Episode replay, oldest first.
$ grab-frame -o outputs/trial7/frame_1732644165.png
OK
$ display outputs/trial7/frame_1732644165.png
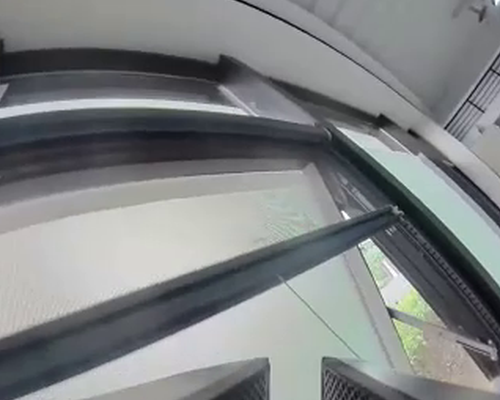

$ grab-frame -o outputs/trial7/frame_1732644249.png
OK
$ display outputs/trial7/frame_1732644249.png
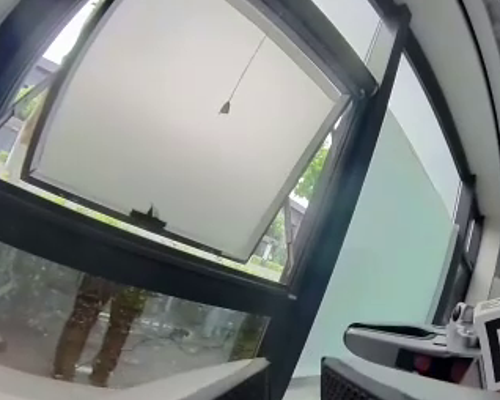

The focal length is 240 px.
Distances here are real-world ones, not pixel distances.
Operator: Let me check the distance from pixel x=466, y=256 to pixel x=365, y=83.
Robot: roughly 2.281 meters
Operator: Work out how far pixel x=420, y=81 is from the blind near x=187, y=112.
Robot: Looks like 1.382 meters.
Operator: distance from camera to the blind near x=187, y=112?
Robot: Roughly 0.739 meters from the viewpoint.
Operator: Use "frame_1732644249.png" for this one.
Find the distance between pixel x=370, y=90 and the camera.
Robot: I'd estimate 0.785 meters.
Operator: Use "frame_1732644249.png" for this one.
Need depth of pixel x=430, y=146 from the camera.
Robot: Roughly 1.329 meters.
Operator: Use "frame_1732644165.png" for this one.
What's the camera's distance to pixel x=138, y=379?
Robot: 0.271 meters, roughly.
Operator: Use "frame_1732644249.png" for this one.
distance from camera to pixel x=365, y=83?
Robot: The depth is 0.769 meters.
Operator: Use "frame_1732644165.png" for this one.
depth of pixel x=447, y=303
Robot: 0.399 meters, roughly.
